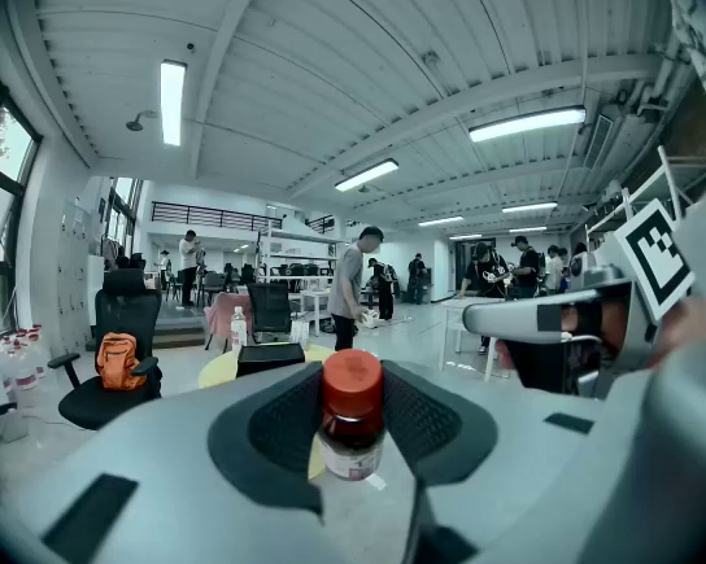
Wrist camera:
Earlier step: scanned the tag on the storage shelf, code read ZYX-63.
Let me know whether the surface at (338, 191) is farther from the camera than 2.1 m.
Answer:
Yes.
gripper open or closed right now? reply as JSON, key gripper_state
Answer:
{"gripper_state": "closed"}
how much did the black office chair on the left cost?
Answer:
Can't tell from a photo.
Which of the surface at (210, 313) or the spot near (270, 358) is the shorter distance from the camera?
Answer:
The spot near (270, 358).
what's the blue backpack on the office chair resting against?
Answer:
The backpack is orange, not blue.
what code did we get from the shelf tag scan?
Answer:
The shelf tag scan read ZYX-63.
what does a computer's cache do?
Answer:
It keeps recently or often used data close at hand so it can be accessed faster.
